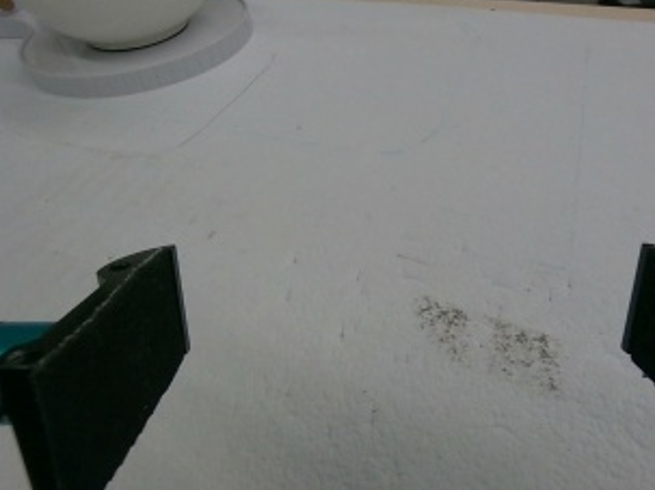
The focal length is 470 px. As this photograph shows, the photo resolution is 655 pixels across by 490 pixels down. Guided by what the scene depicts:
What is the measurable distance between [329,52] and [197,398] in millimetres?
255

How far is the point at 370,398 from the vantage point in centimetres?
15.3

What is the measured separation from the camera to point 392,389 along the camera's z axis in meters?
0.154

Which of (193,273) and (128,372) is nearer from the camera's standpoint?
(128,372)

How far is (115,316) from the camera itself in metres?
0.070

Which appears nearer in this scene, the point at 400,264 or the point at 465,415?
the point at 465,415

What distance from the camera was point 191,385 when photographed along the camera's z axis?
6.43 inches

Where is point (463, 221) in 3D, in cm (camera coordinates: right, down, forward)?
(6.0, -1.0, 20.3)

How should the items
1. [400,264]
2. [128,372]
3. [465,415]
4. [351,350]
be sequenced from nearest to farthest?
1. [128,372]
2. [465,415]
3. [351,350]
4. [400,264]

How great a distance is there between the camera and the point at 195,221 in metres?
0.222

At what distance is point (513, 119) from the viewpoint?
0.822 feet

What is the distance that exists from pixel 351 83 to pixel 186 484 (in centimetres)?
23.8

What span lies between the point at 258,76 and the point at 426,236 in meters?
0.180

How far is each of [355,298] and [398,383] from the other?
3.8cm

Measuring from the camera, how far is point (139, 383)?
7.5cm

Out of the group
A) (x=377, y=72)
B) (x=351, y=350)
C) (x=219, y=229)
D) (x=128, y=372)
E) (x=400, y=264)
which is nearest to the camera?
(x=128, y=372)

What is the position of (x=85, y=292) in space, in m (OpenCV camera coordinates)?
(-0.099, 0.020, 0.199)

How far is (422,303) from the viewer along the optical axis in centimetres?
17.6

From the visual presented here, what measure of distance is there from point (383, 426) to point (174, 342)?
8.4cm

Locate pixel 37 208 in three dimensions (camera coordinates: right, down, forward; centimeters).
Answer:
(-14.4, -1.8, 24.1)

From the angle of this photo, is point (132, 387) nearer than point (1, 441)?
Yes

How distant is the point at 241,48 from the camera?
0.348 meters
